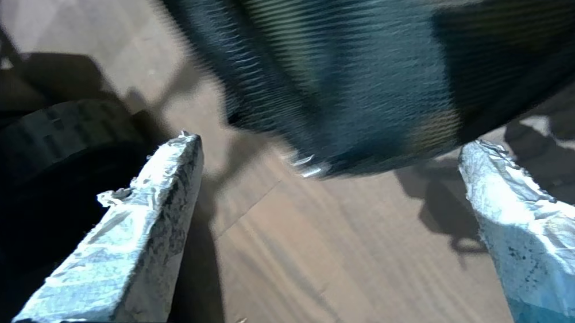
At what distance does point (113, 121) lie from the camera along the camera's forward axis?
378 millimetres

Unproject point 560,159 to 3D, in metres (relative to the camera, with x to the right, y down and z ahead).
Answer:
(0.164, -0.001, 0.214)

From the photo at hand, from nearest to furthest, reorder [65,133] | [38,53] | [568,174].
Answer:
1. [568,174]
2. [65,133]
3. [38,53]

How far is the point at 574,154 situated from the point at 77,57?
1.736 feet

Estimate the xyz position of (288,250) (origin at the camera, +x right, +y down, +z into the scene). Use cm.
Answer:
(0.1, 8.8, 36.1)

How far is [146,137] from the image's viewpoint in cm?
44.2

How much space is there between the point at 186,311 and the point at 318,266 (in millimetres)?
242

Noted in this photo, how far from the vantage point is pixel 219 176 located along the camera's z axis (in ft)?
1.279

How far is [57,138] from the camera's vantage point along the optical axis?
332 millimetres

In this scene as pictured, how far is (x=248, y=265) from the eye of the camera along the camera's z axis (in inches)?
15.72

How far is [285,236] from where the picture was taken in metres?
0.359

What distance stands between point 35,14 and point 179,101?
11.47 inches

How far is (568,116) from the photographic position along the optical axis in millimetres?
205

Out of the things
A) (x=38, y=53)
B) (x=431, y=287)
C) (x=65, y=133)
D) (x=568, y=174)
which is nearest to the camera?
(x=568, y=174)

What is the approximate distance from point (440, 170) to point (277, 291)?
0.719ft

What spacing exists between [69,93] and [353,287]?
17.70 inches

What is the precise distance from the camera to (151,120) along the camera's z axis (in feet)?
1.406

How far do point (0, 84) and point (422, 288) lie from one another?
52.1 centimetres

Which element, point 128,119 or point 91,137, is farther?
point 128,119

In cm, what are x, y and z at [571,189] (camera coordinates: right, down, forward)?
(17.2, 1.7, 21.4)

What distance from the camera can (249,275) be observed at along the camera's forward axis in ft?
1.321

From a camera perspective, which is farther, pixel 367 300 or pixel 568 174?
pixel 367 300

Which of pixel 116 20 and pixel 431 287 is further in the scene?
pixel 116 20
